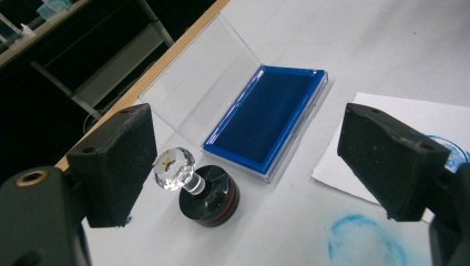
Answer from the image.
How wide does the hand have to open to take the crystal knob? ~3 cm
